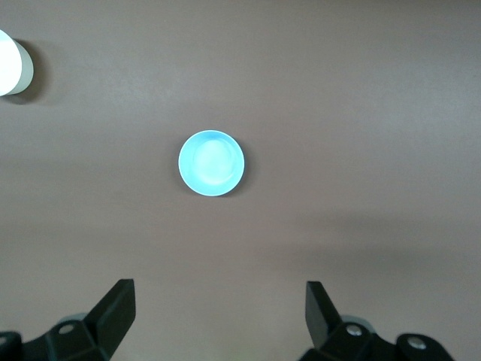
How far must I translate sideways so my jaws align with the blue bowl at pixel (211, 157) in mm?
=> 46 left
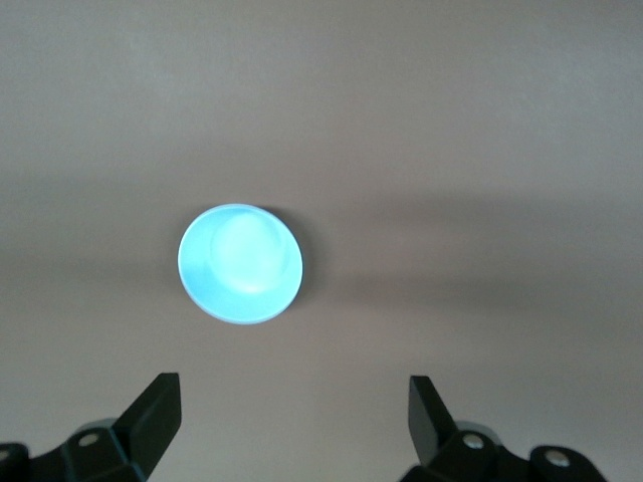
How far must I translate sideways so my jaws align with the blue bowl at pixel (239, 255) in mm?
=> 76 left
